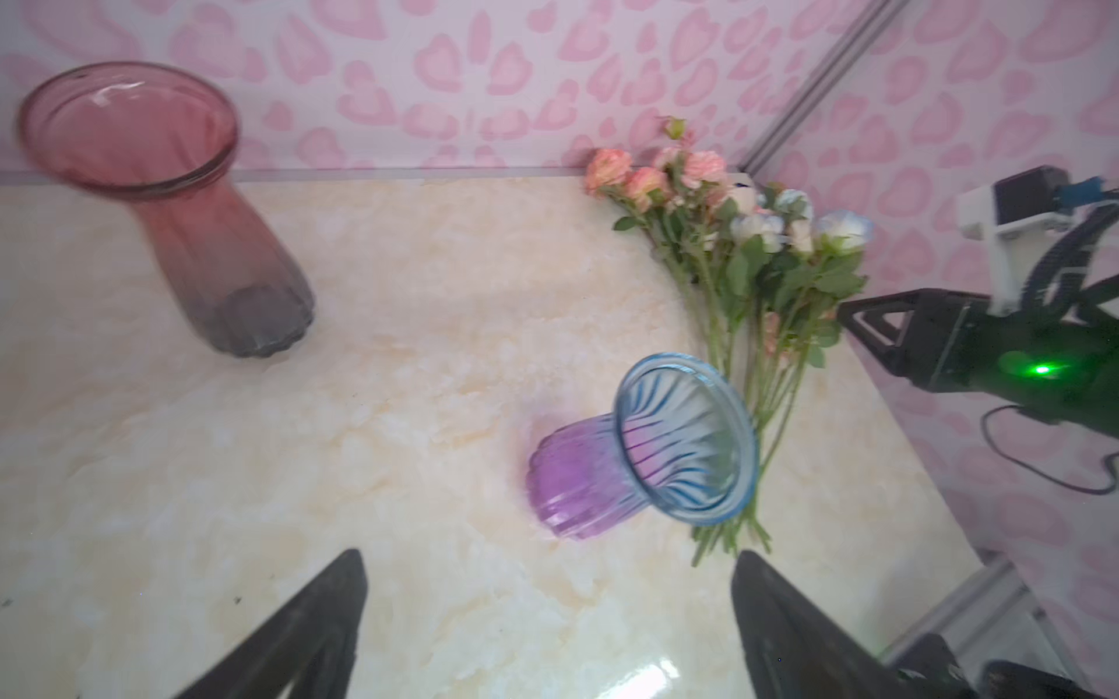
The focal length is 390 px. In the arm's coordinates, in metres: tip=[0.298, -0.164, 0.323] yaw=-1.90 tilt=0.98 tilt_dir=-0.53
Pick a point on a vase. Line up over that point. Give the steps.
Vase: pixel (130, 129)
Going straight down, the gripper lands at: (442, 571)
Gap right in the picture ≈ -0.231 m
Gap up in the picture ≈ 0.233 m
Picture right, in the arm's axes = (cos(yaw), sin(yaw)) = (cos(-1.90), sin(-1.90)) = (-0.323, -0.946)
Picture up, in the arm's axes = (-sin(yaw), cos(yaw)) = (0.946, -0.323)
Move = gap right × picture right + gap up × picture up = -0.231 × (-0.323, -0.946) + 0.233 × (0.946, -0.323) = (0.295, 0.143) m
New position = tip + move = (0.298, -0.164) + (0.295, 0.143) = (0.593, -0.021) m
Length of the move = √(0.295² + 0.143²) = 0.328 m
Lined up to begin with (within 0.02 m)? 0.328 ≥ 0.02, so no
